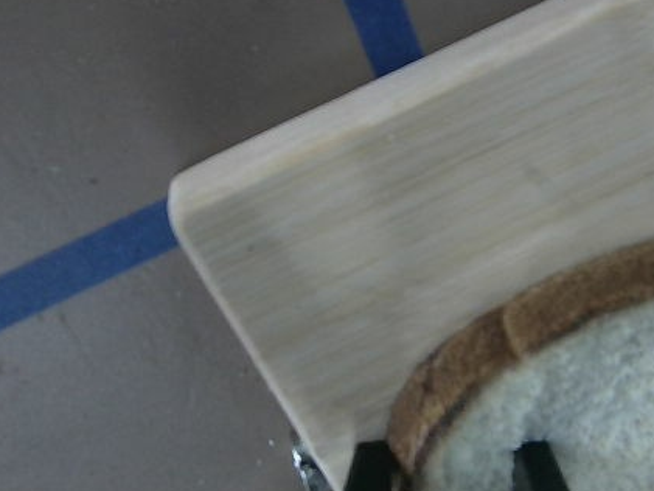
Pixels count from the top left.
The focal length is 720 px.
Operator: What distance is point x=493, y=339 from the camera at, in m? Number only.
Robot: 0.137
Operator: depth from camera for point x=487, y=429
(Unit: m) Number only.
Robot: 0.138
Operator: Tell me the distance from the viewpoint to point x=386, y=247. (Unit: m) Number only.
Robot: 0.133
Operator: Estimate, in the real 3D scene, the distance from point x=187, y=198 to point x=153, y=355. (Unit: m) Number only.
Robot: 0.040
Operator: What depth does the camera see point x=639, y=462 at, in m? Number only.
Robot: 0.149
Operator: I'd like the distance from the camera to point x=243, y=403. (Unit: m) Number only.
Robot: 0.161
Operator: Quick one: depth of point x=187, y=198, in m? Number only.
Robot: 0.128
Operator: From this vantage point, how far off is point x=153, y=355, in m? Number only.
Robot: 0.152
